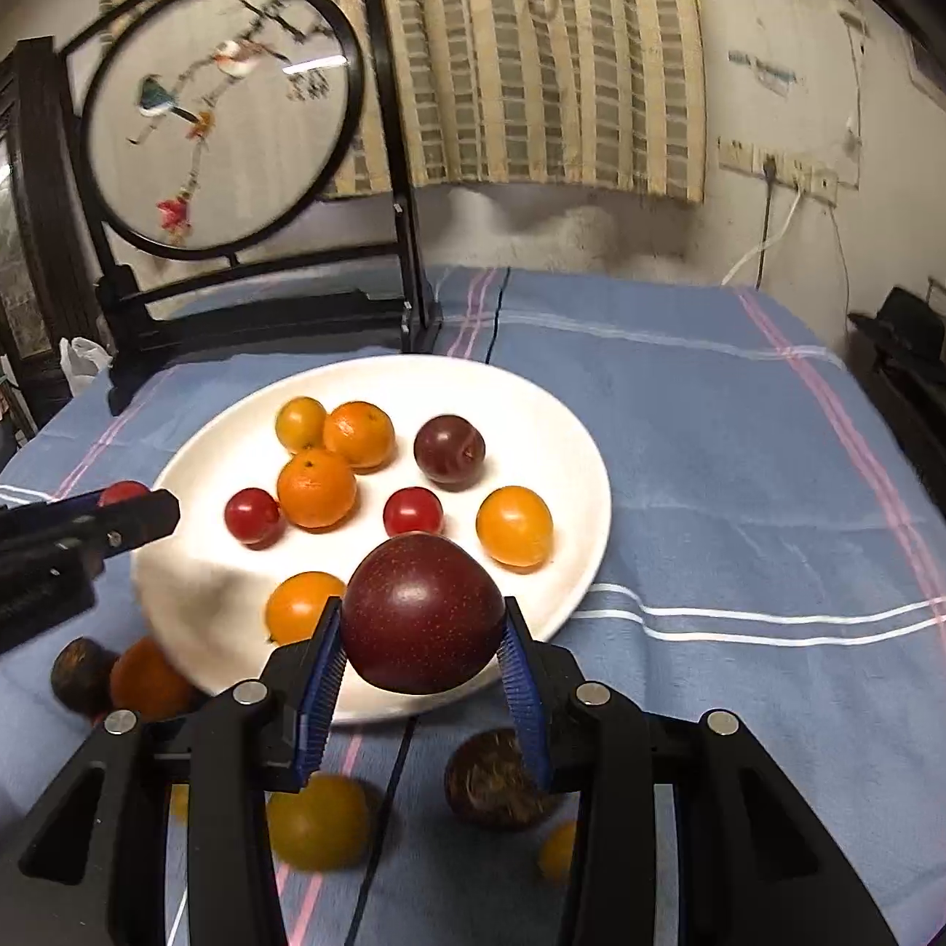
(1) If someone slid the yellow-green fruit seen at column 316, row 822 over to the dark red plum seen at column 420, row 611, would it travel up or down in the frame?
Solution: up
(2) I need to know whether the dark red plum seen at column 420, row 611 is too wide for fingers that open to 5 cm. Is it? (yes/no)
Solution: no
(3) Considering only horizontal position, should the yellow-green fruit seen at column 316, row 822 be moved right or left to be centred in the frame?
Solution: right
